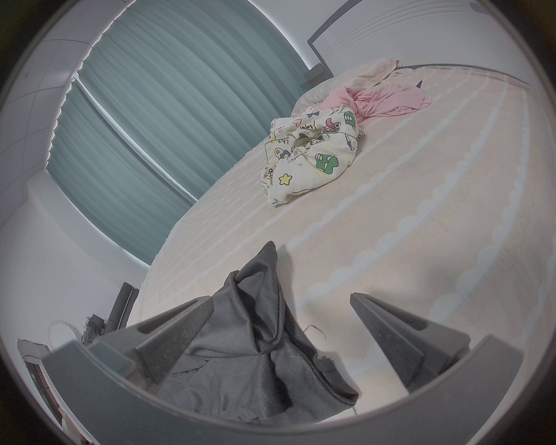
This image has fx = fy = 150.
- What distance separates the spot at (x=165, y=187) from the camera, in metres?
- ~1.428 m
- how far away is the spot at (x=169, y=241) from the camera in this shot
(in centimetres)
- ~99.9 cm
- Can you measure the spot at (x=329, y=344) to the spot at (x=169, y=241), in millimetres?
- ~1255 mm
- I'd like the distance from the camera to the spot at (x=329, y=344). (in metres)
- ~0.101 m
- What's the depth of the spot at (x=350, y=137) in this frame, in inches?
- ~8.5 in
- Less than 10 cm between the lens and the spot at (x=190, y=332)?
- yep
